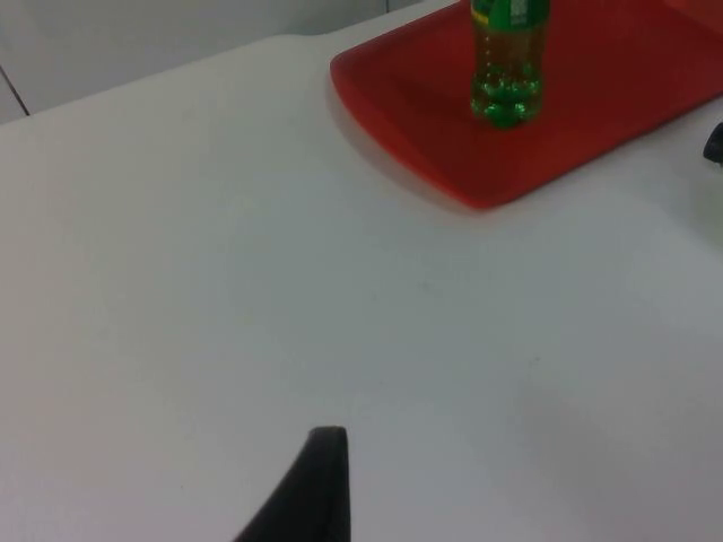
### camera to the surface at column 246, row 183 distance pls
Report lengths in mm. Answer in a sentence.
It's roughly 601 mm from the lens.

### I'd like the distance from the camera to the surface at column 93, row 444. Report lengths in mm. Tell me briefly.
Close to 453 mm.

### Need the closer of the surface at column 349, row 69 and the surface at column 285, row 299 to the camera. Answer in a sentence.
I'd say the surface at column 285, row 299.

### Distance from the surface at column 242, row 145 to the surface at column 269, row 484, in mm? Answer in a sentence.
It comes to 332 mm.

### Guess how far the surface at column 242, row 145 is from the lens. Report lengths in mm. Answer in a sentence.
The depth is 634 mm.

### Give the depth of the surface at column 358, row 148 relative to the camera. Report lengths in mm. Tell me briefly.
614 mm.

### Give me the range from the camera to the surface at column 269, row 484. Report lengths in mm. Tell me briefly.
About 422 mm from the camera.

